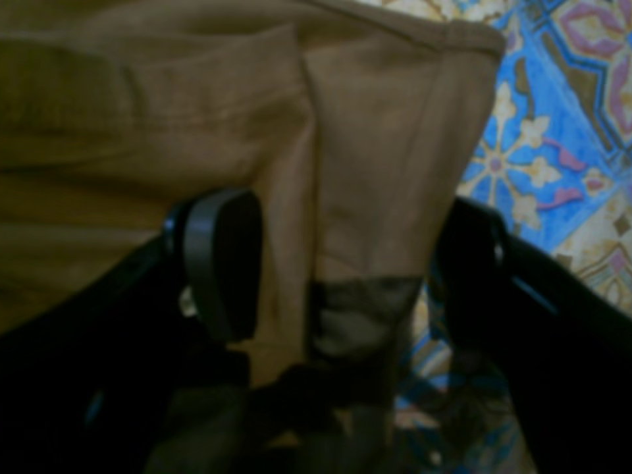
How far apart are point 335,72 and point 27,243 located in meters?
0.101

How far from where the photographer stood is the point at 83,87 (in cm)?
10.1

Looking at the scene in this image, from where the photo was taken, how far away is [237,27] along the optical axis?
11.1cm

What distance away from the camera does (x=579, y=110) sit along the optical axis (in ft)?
0.476

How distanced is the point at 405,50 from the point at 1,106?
0.381ft

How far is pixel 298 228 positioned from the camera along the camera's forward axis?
0.106m

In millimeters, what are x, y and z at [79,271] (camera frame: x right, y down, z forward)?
(-66, 10, 106)

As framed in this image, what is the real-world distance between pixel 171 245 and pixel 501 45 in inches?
5.44

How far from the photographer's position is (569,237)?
14.4 cm

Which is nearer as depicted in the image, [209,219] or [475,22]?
[209,219]

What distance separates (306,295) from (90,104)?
0.079 m

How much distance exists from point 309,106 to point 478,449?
133 mm

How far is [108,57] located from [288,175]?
0.192ft

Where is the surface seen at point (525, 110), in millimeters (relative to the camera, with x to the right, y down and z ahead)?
(86, -51, 141)

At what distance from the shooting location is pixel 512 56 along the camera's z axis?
14.1cm

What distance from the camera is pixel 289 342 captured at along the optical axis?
0.355ft

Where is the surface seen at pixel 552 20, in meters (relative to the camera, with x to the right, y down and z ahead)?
(0.099, -0.090, 0.143)

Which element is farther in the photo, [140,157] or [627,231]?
[627,231]

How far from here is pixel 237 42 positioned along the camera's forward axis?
109mm

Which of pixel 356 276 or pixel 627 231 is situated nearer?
pixel 356 276

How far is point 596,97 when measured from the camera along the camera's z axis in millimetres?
146
